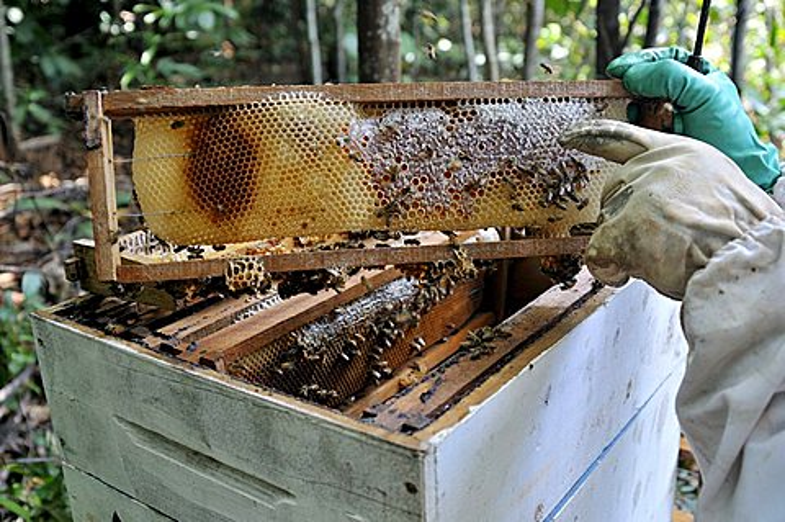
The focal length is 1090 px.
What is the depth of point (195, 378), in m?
0.81
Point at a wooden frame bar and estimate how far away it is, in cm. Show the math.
Location: (340, 90)
Opposite edges: (71, 100), (625, 90)
Span in pixels = sqrt((625 - 71)**2 + (100 - 90)**2) = 554 px
Actual span ~ 44.4 cm
Distance = focal length * actual span / span in pixels = 1090 * 44.4 / 554 = 87.4 cm
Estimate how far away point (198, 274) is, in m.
0.88
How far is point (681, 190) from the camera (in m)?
0.77
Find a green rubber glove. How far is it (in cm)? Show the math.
Location: (700, 107)
Opposite edges: (630, 53), (779, 171)
Span in pixels = sqrt((779 - 630)**2 + (171 - 53)**2) = 190 px
Actual span ~ 15.9 cm
Distance = focal length * actual span / span in pixels = 1090 * 15.9 / 190 = 91.2 cm
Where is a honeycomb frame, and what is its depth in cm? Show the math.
Location: (367, 156)
Opposite edges: (92, 171), (622, 117)
Span in pixels = sqrt((622 - 92)**2 + (171 - 117)**2) = 533 px
Actual span ~ 43.8 cm
Distance = focal length * actual span / span in pixels = 1090 * 43.8 / 533 = 89.6 cm
